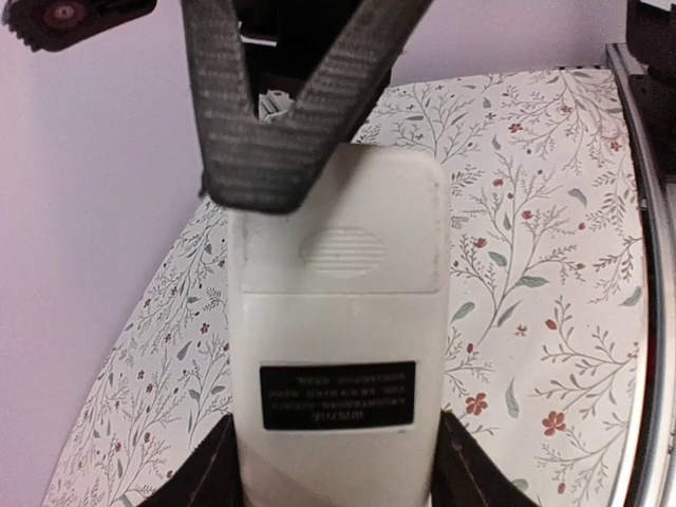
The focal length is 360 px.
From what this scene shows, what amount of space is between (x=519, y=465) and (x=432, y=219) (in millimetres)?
228

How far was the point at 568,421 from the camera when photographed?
20.1 centimetres

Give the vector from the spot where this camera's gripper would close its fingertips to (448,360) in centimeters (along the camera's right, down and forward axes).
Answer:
(9.3, 4.1, 18.6)

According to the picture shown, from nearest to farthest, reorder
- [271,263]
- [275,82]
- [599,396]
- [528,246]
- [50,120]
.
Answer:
[271,263] < [275,82] < [599,396] < [528,246] < [50,120]

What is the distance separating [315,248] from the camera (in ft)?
0.26

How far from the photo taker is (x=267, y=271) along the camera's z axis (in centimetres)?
7.9

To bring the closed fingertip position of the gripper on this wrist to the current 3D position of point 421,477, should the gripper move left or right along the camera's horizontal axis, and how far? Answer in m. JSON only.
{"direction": "right", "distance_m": 0.023}

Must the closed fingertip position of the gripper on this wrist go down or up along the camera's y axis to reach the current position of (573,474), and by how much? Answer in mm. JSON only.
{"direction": "down", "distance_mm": 104}

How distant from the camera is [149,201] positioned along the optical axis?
617 mm

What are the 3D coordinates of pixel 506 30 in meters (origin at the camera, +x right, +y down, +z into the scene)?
(0.278, -0.354, 0.466)

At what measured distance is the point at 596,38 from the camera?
15.93 inches

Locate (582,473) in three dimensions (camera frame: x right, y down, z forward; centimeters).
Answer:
(17.0, 15.5, 17.4)

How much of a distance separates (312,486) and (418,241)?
67 mm

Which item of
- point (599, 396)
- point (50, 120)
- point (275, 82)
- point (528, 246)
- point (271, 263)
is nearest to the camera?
point (271, 263)

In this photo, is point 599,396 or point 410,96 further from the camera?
point 410,96

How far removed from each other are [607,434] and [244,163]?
0.28 m

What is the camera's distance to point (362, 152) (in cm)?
8.0

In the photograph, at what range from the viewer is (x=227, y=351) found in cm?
40.7

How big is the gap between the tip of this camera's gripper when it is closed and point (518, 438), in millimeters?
198

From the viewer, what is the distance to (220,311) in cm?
45.7

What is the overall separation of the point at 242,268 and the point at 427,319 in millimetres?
44

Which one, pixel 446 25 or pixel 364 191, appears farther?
pixel 446 25

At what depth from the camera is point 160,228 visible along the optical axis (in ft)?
2.10

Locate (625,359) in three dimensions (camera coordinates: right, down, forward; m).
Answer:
(0.218, 0.083, 0.201)

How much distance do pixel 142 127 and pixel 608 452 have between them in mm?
787

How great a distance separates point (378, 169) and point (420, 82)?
566 millimetres

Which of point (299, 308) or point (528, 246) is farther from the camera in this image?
point (528, 246)
